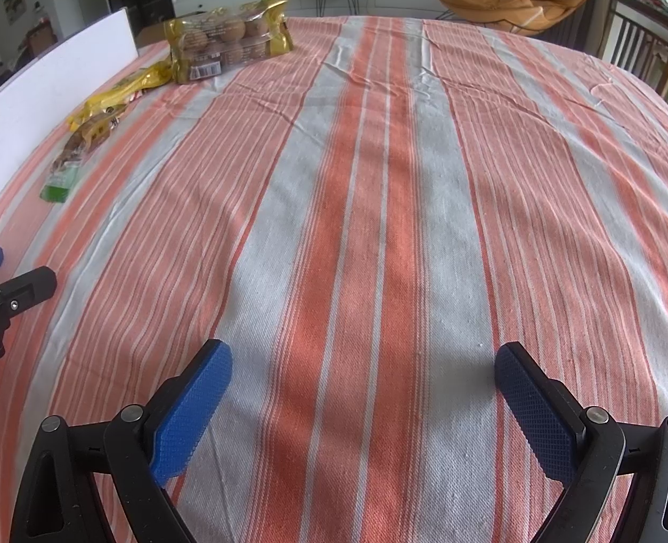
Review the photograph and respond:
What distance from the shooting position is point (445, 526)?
0.261 ft

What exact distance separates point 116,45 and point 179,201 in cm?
43.6

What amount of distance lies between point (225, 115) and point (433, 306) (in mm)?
206

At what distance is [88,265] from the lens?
15.2 cm

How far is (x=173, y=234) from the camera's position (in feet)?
0.520

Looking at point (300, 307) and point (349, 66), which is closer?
point (300, 307)

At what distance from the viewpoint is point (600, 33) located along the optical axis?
1.156 m

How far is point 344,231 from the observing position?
15.0cm

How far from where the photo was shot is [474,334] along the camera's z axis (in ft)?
0.385

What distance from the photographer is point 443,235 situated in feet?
0.475

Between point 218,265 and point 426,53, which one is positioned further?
point 426,53

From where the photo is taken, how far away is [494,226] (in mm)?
145

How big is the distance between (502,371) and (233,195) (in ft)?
0.505

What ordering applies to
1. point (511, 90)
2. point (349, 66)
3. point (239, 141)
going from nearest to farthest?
1. point (239, 141)
2. point (511, 90)
3. point (349, 66)

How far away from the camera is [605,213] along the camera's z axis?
5.71 inches

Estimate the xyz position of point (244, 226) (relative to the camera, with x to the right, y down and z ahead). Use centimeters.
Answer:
(-4.4, -2.2, 15.7)

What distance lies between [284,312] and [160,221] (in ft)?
0.312

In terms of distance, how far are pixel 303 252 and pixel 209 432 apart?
0.086 metres

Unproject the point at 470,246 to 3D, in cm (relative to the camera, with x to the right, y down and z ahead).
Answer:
(6.1, -1.1, 14.0)

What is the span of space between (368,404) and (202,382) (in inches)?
2.19

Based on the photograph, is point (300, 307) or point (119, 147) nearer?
point (300, 307)

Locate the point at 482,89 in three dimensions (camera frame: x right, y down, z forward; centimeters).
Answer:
(12.3, -15.2, 22.6)

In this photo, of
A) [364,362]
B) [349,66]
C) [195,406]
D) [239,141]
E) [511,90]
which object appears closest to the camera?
[195,406]
